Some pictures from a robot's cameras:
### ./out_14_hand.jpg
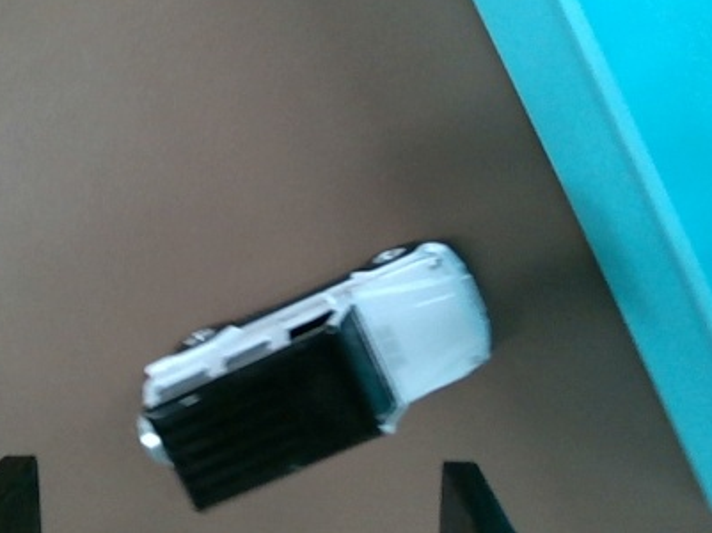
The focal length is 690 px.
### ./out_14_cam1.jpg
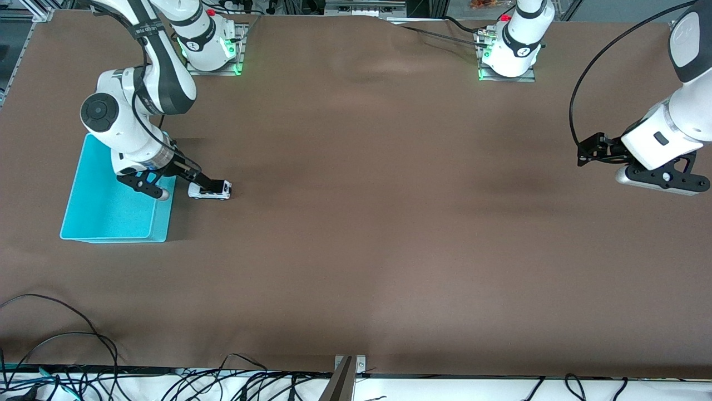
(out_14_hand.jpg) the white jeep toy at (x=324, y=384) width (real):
0.056 m.
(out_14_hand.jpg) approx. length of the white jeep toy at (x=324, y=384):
0.142 m.
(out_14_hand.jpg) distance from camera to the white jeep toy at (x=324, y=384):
0.227 m.
